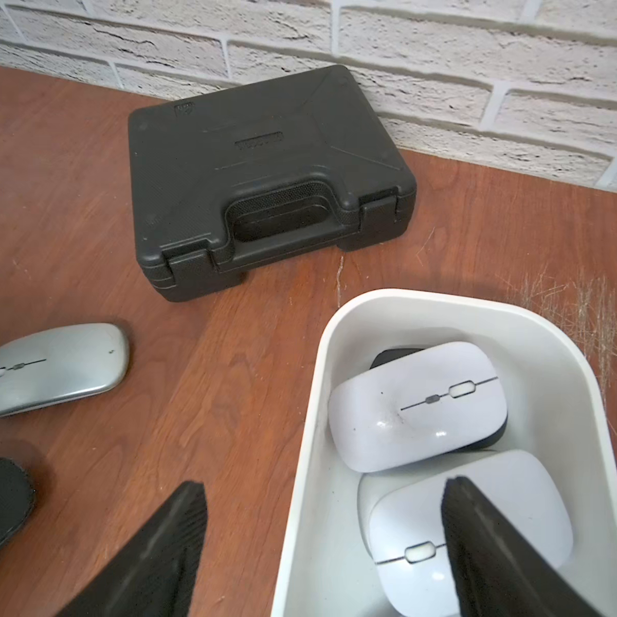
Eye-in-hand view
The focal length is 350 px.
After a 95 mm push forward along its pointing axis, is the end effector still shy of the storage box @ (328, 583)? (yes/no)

No

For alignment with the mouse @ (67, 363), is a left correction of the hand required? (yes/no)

Yes

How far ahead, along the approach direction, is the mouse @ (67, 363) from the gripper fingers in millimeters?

154 mm

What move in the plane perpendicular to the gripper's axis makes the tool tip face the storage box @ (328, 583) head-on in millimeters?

0 mm to the right, 149 mm down

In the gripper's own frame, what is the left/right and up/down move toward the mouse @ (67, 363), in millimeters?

200 mm to the left, 70 mm down

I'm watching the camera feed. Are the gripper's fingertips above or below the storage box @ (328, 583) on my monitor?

Above

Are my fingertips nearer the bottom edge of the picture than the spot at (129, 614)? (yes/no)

No

